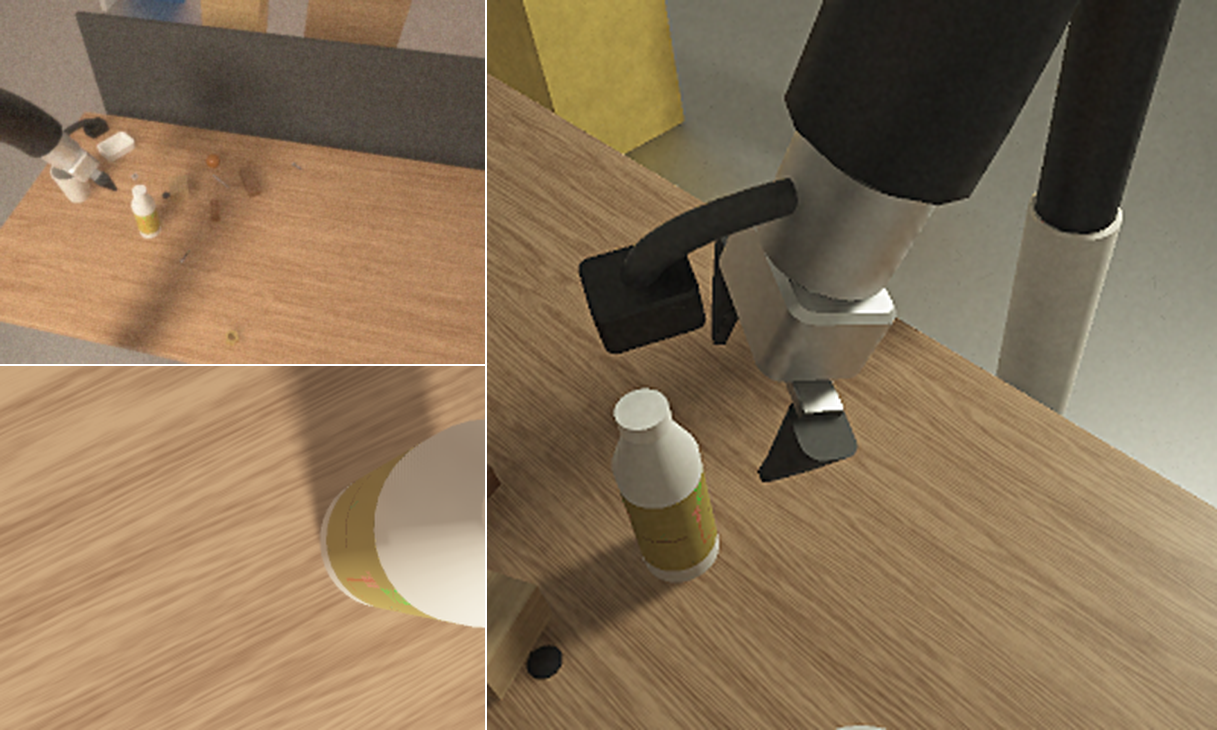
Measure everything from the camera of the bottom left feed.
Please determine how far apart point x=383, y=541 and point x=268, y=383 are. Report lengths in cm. about 12.0 cm
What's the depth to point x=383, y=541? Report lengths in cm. about 18.9 cm
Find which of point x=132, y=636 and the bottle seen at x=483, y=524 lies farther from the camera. point x=132, y=636
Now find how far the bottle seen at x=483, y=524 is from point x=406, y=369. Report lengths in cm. about 15.8 cm
